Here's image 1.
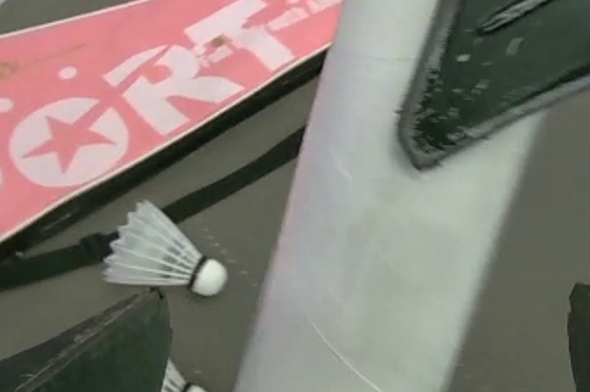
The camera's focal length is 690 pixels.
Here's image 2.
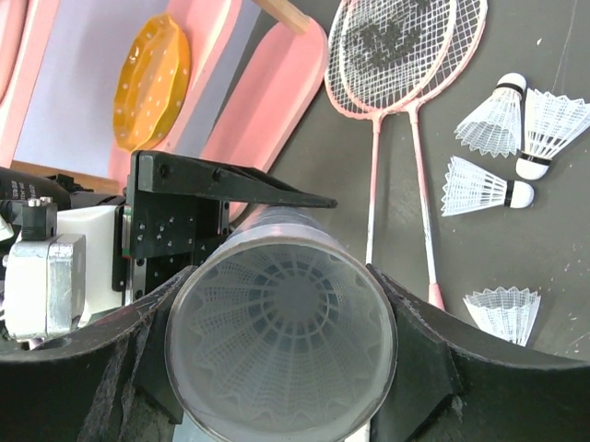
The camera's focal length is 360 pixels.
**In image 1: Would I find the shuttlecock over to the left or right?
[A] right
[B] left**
[B]

